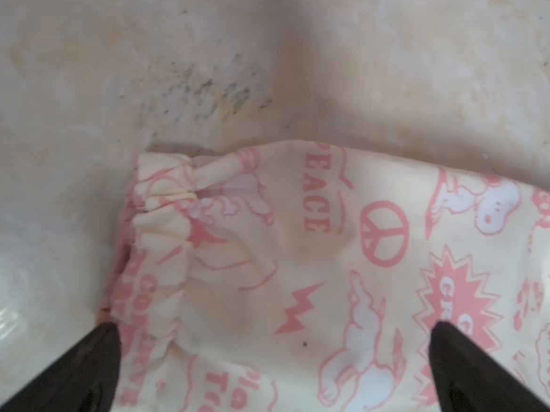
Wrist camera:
Q1. Robot, is the sleeve cuff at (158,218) under 10 cm from your finger tips? Return a boolean.
A1. true

